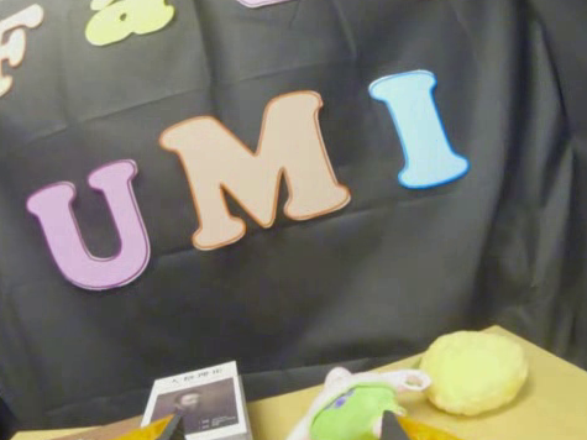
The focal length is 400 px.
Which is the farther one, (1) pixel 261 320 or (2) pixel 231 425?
(1) pixel 261 320

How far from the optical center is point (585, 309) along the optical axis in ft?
3.027

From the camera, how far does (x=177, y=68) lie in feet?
3.083

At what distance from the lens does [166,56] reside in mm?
940

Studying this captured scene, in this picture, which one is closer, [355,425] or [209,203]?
[355,425]

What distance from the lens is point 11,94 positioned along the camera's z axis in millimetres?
911

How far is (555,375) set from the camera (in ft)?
1.813

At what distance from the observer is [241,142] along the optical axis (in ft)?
3.100

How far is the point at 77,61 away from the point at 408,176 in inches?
37.47

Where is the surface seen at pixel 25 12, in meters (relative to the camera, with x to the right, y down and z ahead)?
(-0.844, -0.802, 0.921)

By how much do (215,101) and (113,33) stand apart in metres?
0.404

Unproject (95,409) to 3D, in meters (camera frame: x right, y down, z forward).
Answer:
(-0.543, 0.574, 0.892)

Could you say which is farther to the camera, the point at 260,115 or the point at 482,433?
the point at 260,115

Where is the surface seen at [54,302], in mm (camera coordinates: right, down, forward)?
(-622, 228, 905)

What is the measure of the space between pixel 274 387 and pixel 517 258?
737 millimetres

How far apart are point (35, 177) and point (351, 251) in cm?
85.0

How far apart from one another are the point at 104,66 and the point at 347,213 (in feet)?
2.555

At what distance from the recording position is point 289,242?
94.4 centimetres

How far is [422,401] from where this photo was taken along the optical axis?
24.25 inches

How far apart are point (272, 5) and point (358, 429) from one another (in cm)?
110.8

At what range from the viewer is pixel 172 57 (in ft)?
3.085
